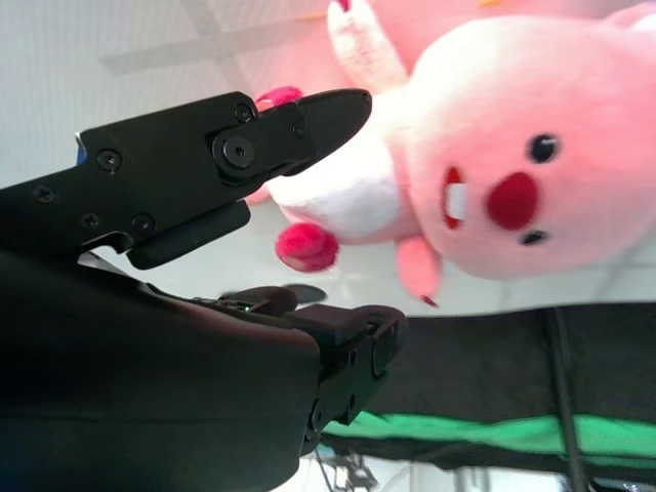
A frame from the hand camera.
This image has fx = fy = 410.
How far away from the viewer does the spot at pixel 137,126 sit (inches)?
Seen from the camera, the spot at pixel 137,126 lies at a depth of 2.7 inches.

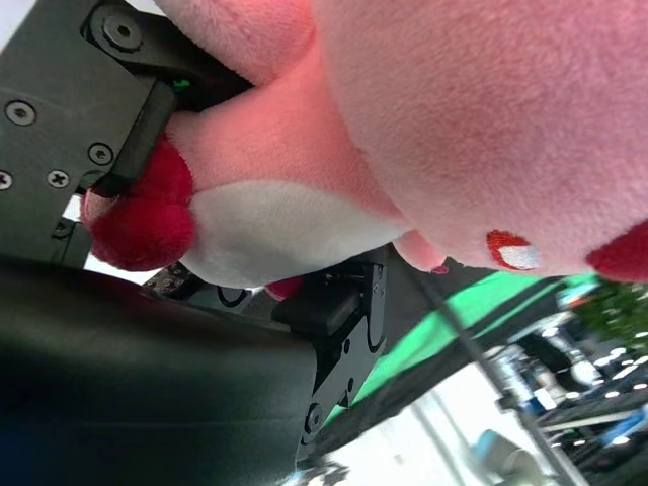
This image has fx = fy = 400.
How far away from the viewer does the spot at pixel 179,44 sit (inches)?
Seen from the camera, the spot at pixel 179,44 lies at a depth of 2.9 inches.

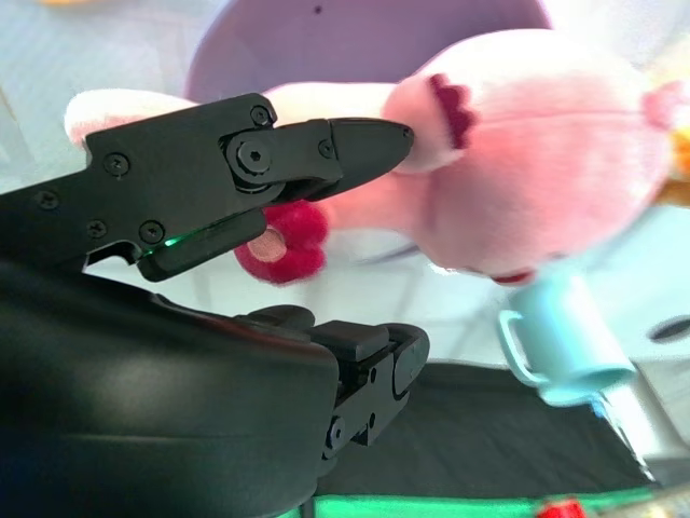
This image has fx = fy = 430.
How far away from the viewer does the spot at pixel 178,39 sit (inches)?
Seen from the camera, the spot at pixel 178,39 lies at a depth of 8.2 inches.

